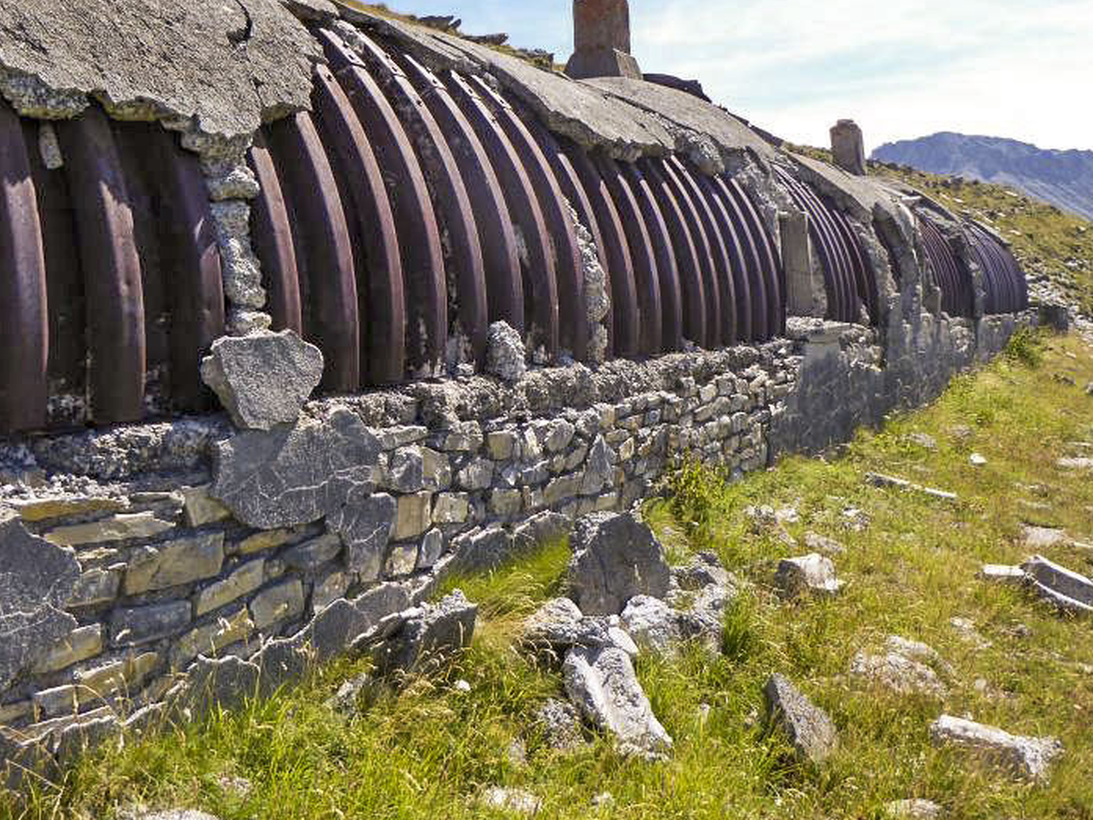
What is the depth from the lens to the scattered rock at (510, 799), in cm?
347.7
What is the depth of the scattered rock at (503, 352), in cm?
522.3
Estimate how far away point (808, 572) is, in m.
5.812
